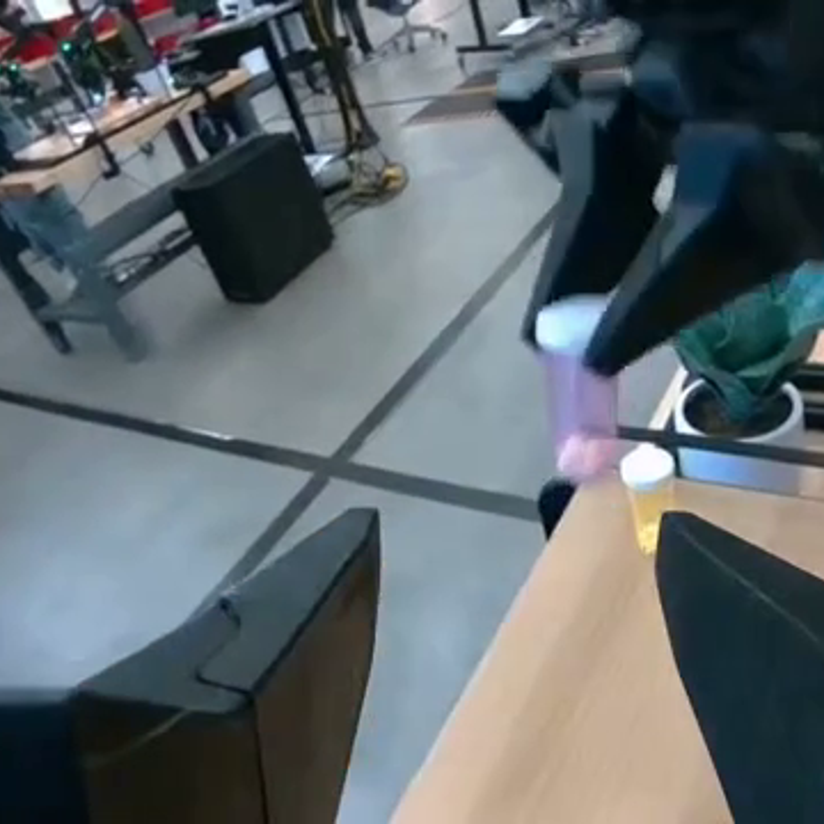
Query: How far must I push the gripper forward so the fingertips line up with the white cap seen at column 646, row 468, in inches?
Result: 10.0 in or so.
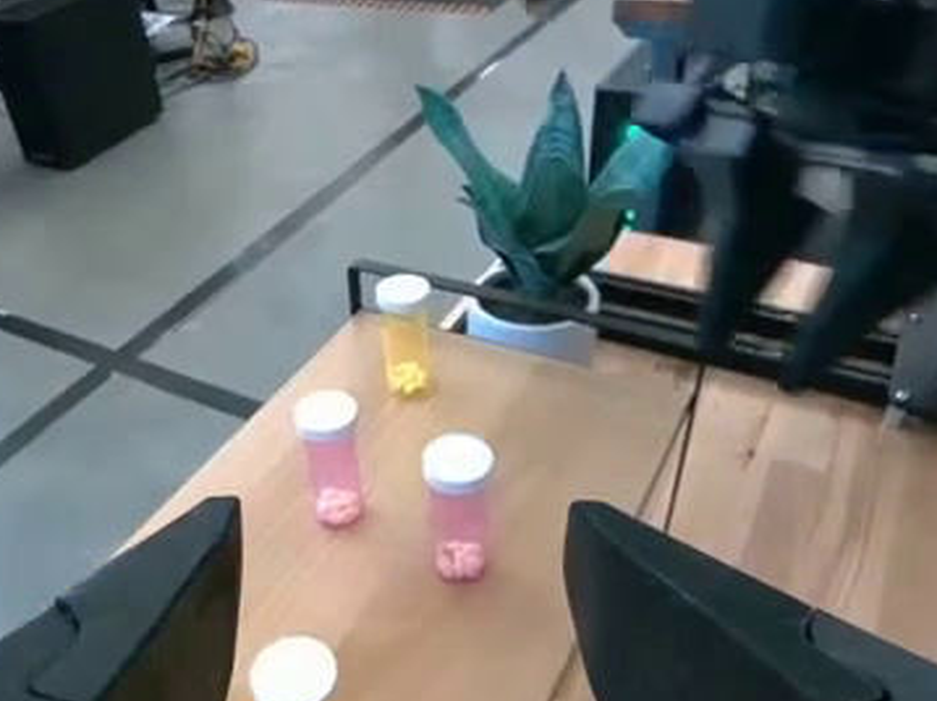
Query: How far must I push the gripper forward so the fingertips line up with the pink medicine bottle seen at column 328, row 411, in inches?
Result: 9.1 in or so.
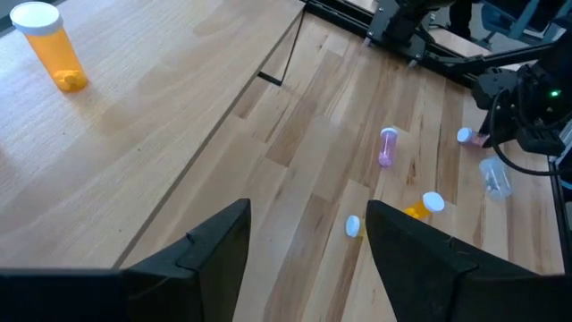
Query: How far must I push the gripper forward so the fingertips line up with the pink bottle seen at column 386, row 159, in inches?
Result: 13.1 in or so.
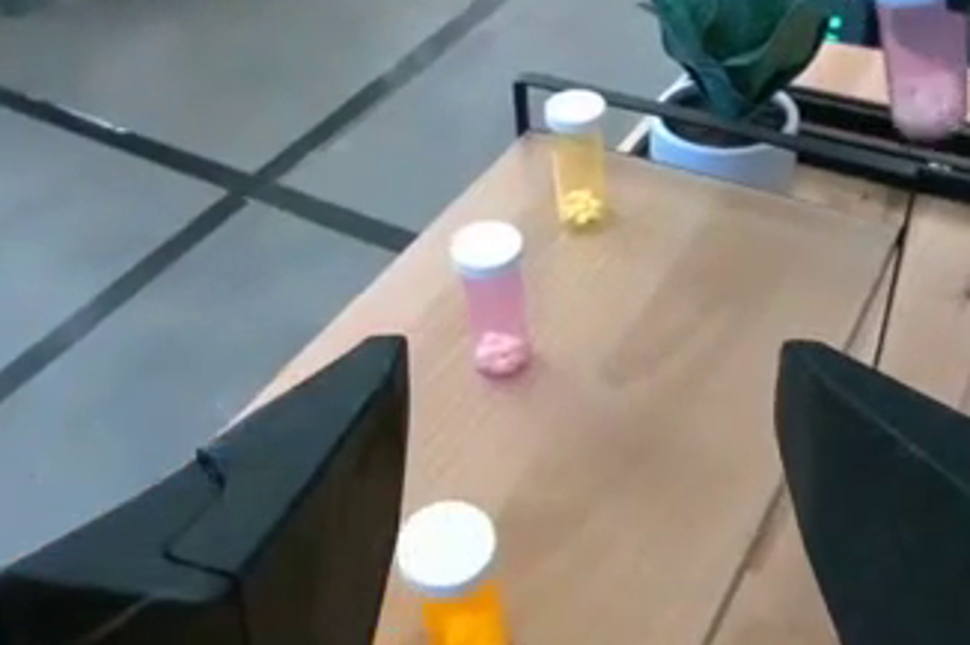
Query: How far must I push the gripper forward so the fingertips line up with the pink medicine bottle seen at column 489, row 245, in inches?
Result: 9.1 in or so.
